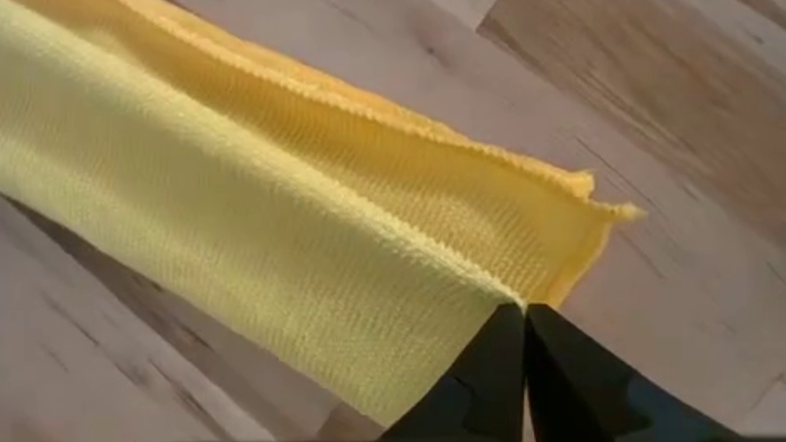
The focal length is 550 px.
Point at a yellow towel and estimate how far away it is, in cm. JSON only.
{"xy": [457, 239], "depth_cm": 14.3}
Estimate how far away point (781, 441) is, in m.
0.04
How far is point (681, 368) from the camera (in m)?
0.14
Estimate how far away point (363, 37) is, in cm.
15.5
